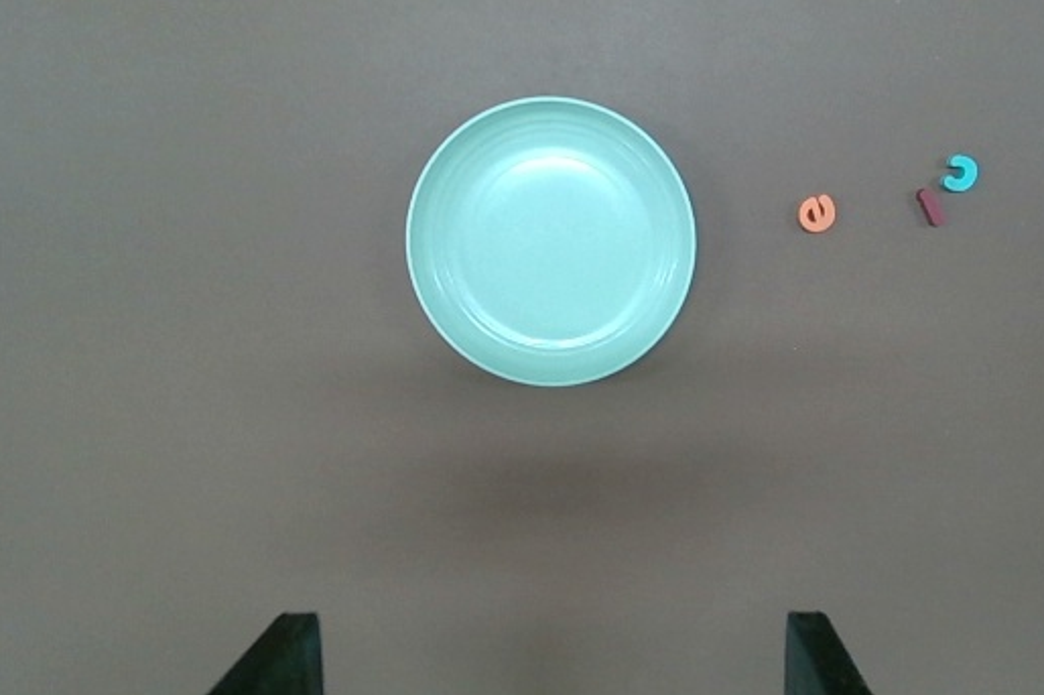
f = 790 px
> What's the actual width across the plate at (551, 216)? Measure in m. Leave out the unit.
0.197
